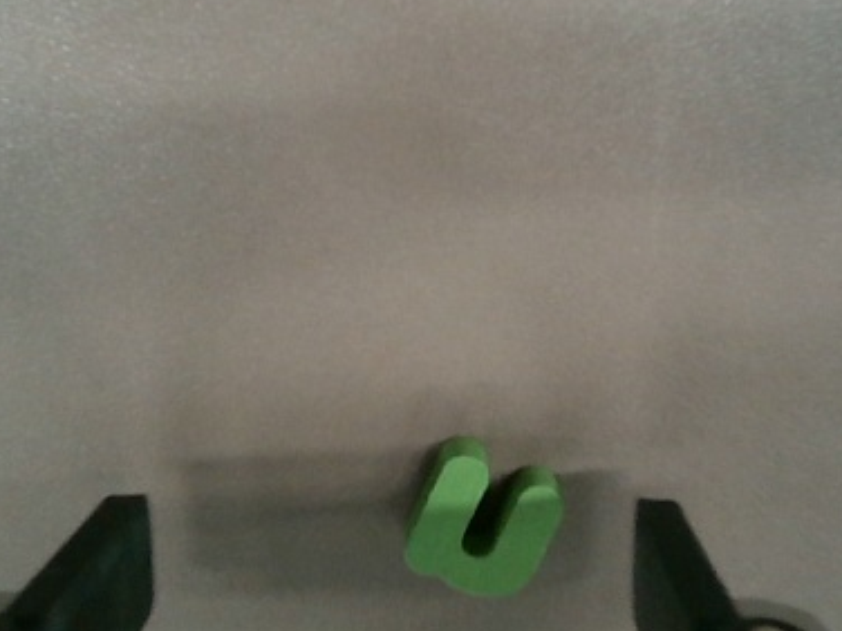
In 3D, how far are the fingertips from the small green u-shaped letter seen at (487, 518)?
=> Something like 21 mm.
